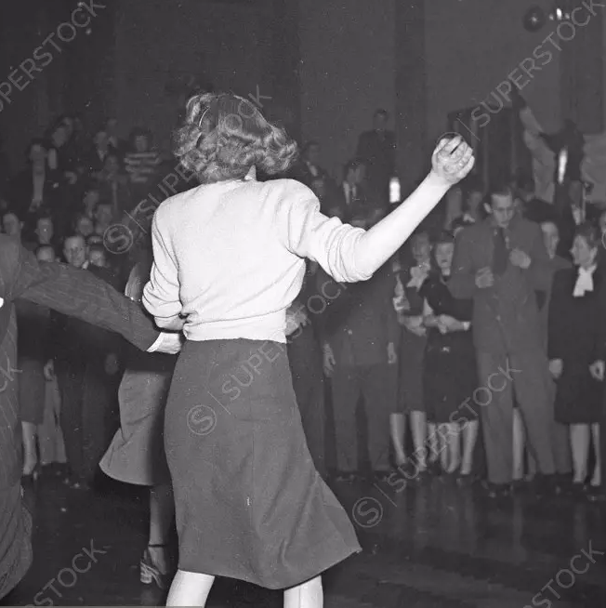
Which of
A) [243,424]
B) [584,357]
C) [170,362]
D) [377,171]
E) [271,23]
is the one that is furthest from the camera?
[271,23]

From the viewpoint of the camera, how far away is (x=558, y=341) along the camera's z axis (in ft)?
23.7

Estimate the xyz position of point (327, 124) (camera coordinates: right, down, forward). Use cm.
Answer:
(25, -187, 1231)

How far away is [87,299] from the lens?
11.0 ft

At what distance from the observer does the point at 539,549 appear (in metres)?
5.57

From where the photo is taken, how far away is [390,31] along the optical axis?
12.1 m

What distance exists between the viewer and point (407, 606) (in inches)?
182

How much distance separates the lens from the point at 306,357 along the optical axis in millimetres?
6153

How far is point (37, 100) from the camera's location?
13.3 m

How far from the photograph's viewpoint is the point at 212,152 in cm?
294

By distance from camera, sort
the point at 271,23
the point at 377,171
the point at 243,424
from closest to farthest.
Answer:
the point at 243,424 → the point at 377,171 → the point at 271,23

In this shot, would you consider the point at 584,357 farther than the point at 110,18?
No

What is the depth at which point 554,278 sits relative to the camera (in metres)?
7.29

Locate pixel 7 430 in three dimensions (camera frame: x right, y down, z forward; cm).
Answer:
(-83, 36, 327)

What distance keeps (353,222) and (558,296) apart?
143 cm

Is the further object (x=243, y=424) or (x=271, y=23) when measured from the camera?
(x=271, y=23)

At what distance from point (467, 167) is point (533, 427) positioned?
4.96 meters

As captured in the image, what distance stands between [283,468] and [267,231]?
584mm

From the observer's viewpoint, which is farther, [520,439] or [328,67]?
[328,67]

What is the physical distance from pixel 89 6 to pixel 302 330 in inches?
340

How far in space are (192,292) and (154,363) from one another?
1.69 m

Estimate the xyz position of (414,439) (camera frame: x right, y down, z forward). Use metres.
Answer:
(0.77, 0.93, 8.04)

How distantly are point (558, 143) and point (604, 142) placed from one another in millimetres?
416
